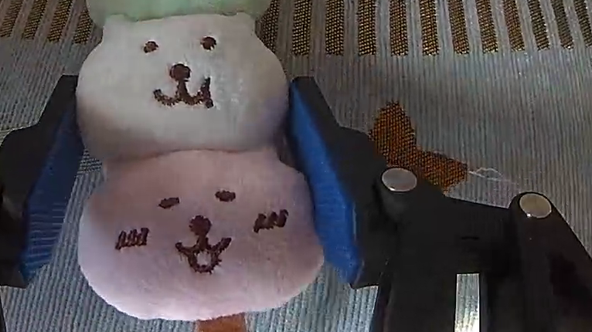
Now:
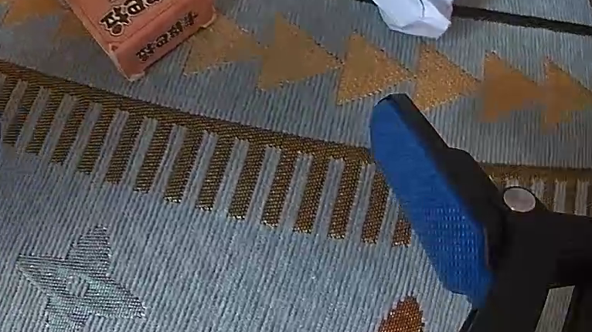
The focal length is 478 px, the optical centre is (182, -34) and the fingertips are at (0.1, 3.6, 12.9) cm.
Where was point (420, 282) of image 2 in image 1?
[395, 89]
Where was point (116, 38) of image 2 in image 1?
out of view
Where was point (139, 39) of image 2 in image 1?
out of view
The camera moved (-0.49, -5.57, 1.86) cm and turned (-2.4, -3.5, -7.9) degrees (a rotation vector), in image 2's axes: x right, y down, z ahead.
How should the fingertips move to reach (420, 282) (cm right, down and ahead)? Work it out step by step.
Match in image 1: (395, 89)
Lens distortion: too large to triangulate
Depth by eye: about 10.7 cm
Right of the camera: about 7.2 cm
Down from the camera: about 9.5 cm
From the fingertips = (right, down, depth) - fingertips = (7.2, 9.5, 10.7) - (0.1, 3.6, 12.9) = (7.1, 5.9, -2.2) cm
Would the fingertips close on that exact spot? no
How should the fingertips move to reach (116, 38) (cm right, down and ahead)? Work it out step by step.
Match in image 1: out of view, so can't triangulate
Depth by eye: about 15.4 cm
Right of the camera = (x - centre x) * depth / focal length = (116 - 182) * 15.4 / 478 = -2.1 cm
Down from the camera = (y - centre y) * depth / focal length = (38 - (-34)) * 15.4 / 478 = 2.3 cm
From the fingertips = (right, down, depth) - fingertips = (-2.1, 2.3, 15.4) - (0.1, 3.6, 12.9) = (-2.2, -1.3, 2.5) cm
Would the fingertips close on that exact spot? no
